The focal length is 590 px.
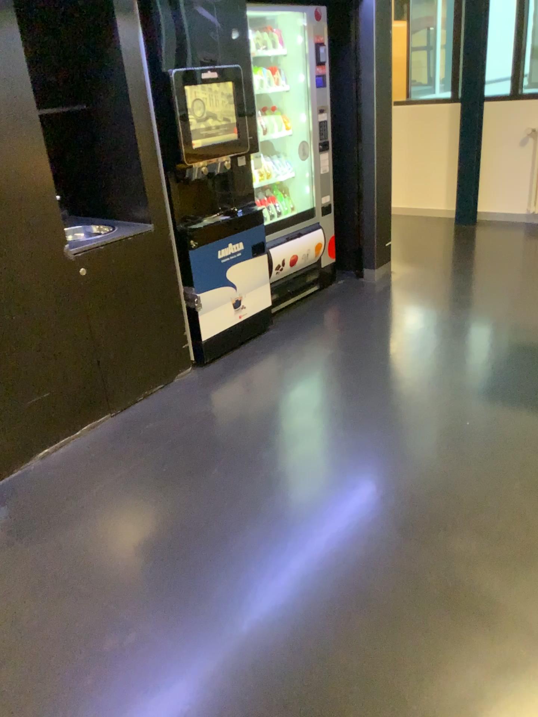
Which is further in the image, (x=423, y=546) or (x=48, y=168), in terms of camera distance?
(x=48, y=168)

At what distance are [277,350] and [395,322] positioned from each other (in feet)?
2.59

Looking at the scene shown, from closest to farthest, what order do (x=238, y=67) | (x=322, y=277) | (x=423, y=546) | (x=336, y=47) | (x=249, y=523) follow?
(x=423, y=546)
(x=249, y=523)
(x=238, y=67)
(x=336, y=47)
(x=322, y=277)

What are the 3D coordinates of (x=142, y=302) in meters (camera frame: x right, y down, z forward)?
(-0.62, -0.24, 2.96)

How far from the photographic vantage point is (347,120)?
401cm

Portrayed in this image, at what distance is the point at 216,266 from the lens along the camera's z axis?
10.8ft

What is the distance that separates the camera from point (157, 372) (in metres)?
3.12

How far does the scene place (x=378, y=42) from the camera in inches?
151

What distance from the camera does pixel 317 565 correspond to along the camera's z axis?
192 centimetres

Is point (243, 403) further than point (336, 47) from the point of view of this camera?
No

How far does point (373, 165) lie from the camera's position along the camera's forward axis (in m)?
4.14

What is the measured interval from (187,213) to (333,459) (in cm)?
152

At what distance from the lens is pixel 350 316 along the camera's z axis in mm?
3828

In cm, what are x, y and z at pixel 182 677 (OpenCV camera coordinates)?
(-23, 88, 160)

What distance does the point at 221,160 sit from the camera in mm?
3066

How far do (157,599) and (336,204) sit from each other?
3.13 meters

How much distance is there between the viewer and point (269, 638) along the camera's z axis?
169 centimetres

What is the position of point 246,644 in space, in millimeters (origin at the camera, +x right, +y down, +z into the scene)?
(-60, 830, 1677)

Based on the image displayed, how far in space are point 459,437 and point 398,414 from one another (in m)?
0.31

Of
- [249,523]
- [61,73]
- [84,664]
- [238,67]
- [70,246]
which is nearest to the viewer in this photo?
[84,664]

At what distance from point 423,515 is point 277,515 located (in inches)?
20.4

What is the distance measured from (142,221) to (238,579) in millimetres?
1753
